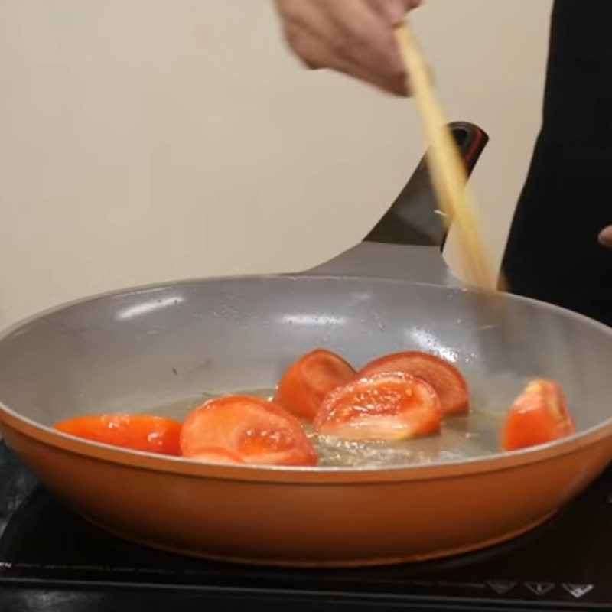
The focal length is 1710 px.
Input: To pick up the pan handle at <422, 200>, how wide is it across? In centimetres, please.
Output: 3.1 cm
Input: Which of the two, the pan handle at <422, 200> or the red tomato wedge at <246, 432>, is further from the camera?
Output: The pan handle
